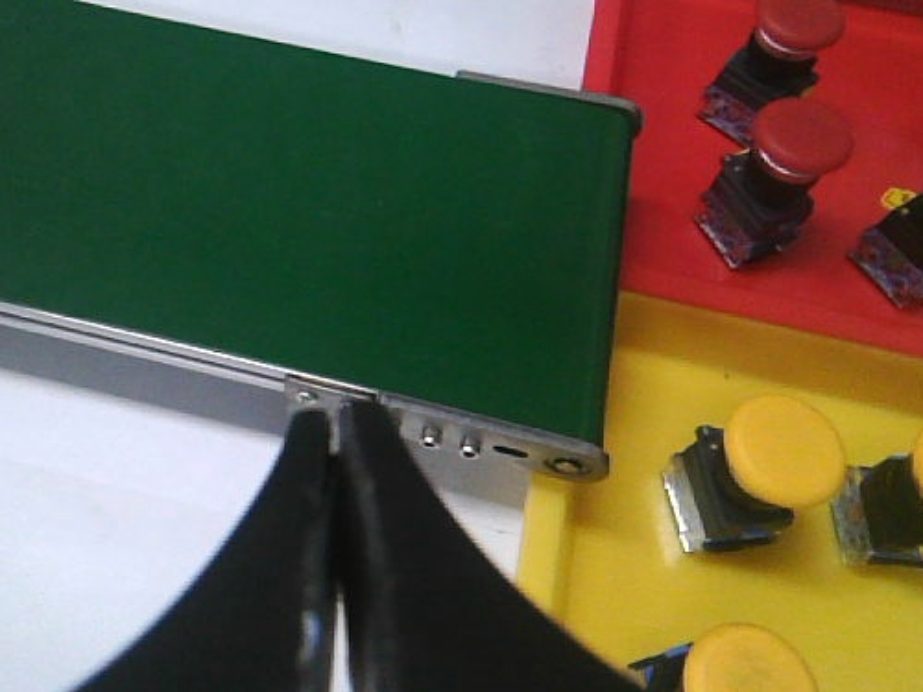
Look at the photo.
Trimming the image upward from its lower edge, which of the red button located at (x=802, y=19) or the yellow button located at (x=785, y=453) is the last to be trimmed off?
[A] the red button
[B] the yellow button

[A] the red button

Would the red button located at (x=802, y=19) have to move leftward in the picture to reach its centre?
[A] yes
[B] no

[A] yes

